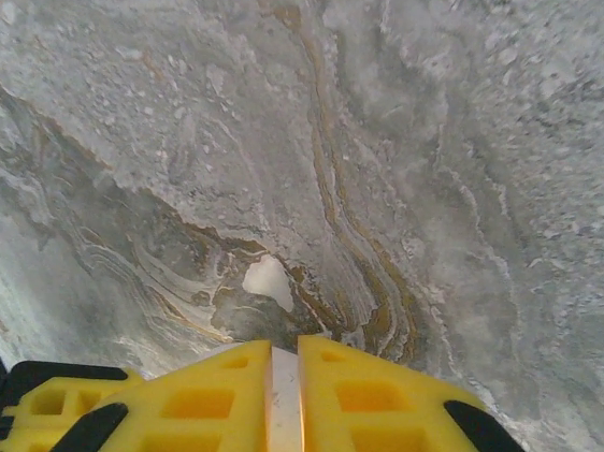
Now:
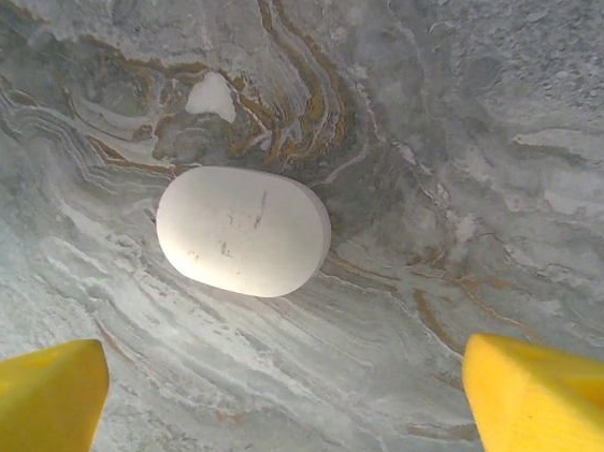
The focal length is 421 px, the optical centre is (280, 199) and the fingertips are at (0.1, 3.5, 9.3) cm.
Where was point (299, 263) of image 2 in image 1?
out of view
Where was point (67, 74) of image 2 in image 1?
[129, 223]
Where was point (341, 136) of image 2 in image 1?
[409, 358]
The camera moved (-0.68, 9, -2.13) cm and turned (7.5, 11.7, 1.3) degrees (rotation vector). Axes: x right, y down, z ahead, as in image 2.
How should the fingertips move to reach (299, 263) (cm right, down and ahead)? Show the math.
Same point in image 1: out of view, so can't triangulate
Depth: about 13.9 cm
Right of the camera = (x - centre x) * depth / focal length = (299 - 280) * 13.9 / 421 = 0.6 cm
Down from the camera = (y - centre y) * depth / focal length = (263 - 199) * 13.9 / 421 = 2.1 cm
Offset = (right, down, depth) - fingertips = (0.6, 2.1, 13.9) - (0.1, 3.5, 9.3) = (0.5, -1.4, 4.6) cm
Would the fingertips close on that exact spot? no
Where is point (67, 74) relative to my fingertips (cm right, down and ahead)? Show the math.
Same point in image 1: (129, 223)
Lens distortion: small
With the camera's turn undone = (129, 223) rotated by (-7.5, -11.7, -1.3) degrees = (20, 290)
Disparity in y = 290 - 74 = 216 px
Pixels from centre = 290 - 199 = 91 px
Depth = (focal length * move down - pixels from centre * move ahead) / disparity = (421 * 9 - 91 * (-2.13)) / 216 = (3789 - (-193.83)) / 216 = 3982.83 / 216 = 18.4 cm
Right of the camera = (x - centre x) * depth / focal length = (67 - 280) * 18.4 / 421 = -9.3 cm
Down from the camera = (y - centre y) * depth / focal length = (74 - 199) * 18.4 / 421 = -5.5 cm
Offset = (right, down, depth) - fingertips = (-9.3, -5.5, 18.4) - (0.1, 3.5, 9.3) = (-9.4, -9.0, 9.1) cm
Would the fingertips close on that exact spot? no
